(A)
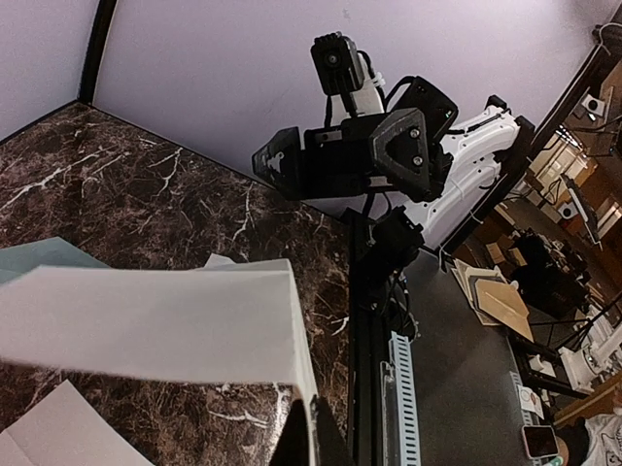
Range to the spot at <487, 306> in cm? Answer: 76.1
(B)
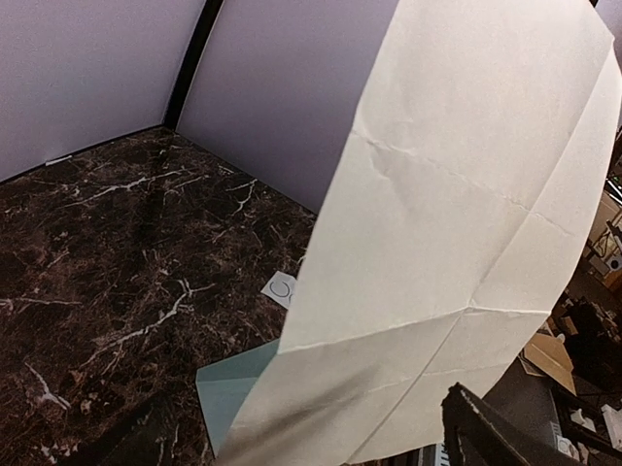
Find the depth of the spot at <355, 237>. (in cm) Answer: 8.7
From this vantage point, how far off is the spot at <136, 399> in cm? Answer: 29.0
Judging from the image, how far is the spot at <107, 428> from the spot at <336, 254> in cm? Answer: 31.7
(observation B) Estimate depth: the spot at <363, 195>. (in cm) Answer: 8.3
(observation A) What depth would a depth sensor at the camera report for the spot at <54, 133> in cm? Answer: 50.7
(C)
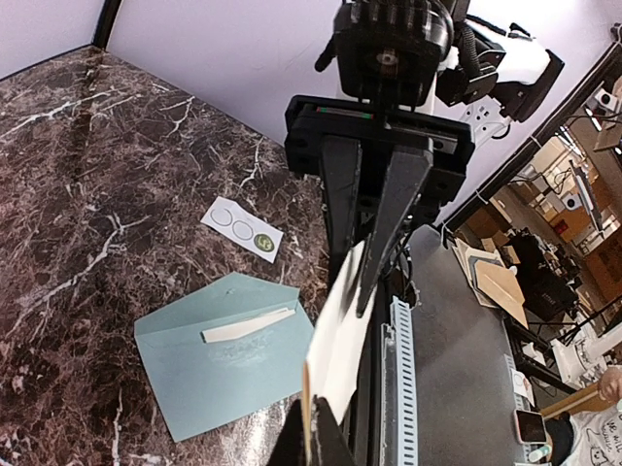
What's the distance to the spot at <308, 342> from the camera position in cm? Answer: 40.1
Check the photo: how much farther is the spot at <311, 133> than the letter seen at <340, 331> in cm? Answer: 2.9
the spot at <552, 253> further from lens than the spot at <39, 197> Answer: Yes.
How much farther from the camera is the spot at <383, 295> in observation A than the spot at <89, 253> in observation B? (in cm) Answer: 20.7
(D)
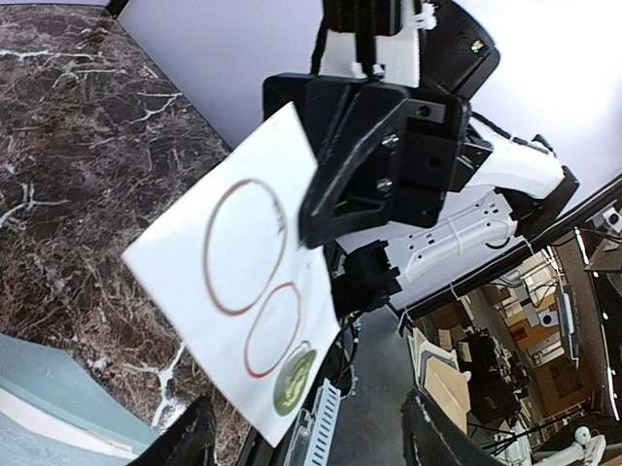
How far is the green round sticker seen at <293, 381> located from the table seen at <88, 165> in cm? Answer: 35.6
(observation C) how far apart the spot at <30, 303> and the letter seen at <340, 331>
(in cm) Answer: 29.9
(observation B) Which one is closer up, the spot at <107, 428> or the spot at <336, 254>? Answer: spot at <336, 254>
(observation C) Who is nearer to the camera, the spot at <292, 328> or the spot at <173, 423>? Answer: spot at <173, 423>
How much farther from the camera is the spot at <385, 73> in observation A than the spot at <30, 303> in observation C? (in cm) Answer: 36.6
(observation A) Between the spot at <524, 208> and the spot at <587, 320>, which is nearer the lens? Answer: spot at <587, 320>
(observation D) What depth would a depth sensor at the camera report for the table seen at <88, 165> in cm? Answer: 33.2
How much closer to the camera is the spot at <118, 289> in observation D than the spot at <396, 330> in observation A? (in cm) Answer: 27.4
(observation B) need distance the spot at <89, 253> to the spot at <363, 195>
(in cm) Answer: 44.4
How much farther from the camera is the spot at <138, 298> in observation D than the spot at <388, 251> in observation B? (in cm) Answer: 21.5
